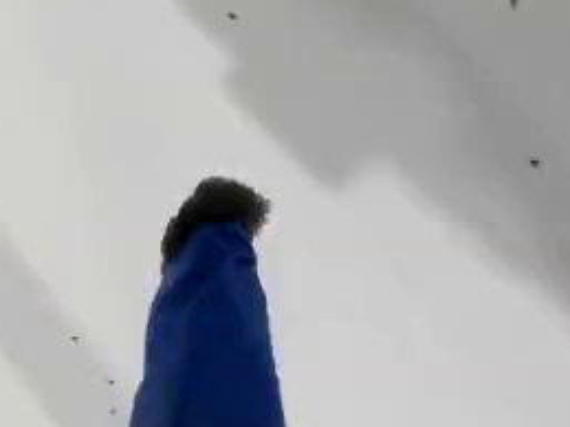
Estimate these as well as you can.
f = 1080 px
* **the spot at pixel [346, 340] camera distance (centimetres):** 21
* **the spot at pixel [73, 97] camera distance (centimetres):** 22
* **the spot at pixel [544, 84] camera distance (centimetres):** 18
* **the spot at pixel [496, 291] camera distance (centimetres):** 19
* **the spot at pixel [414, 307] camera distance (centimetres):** 20
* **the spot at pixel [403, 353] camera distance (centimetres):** 21
